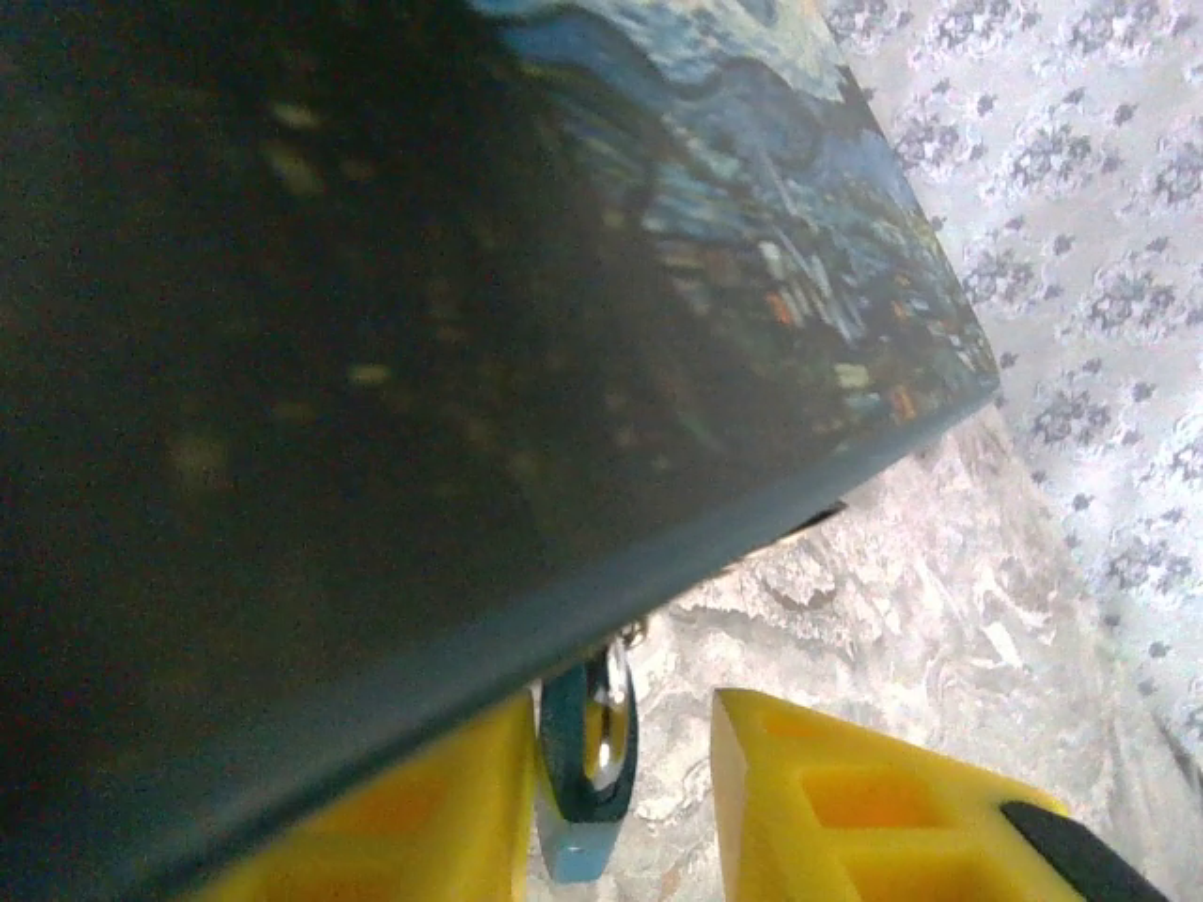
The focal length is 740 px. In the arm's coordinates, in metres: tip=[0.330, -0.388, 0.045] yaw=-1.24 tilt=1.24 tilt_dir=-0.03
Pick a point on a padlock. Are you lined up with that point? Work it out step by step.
Padlock: at (583, 782)
Where the gripper would land if lowered vertically: (621, 729)
Offset right in the image: about -0.006 m
Offset up in the image: about -0.008 m
Image right, in the arm's axes = (cos(yaw), sin(yaw)) = (cos(-1.24), sin(-1.24)) = (0.325, -0.946)
Image up, in the arm's axes = (-sin(yaw), cos(yaw)) = (0.946, 0.325)
Move = offset right * image right + offset up * image up = -0.006 * (0.325, -0.946) + (-0.008) * (0.946, 0.325) = (-0.010, 0.003) m
New position = tip + move = (0.330, -0.388) + (-0.010, 0.003) = (0.320, -0.385) m
Length of the move = sqrt((-0.010)^2 + 0.003^2) = 0.010 m
Lined up (within 0.02 m)? 0.010 < 0.02, so yes
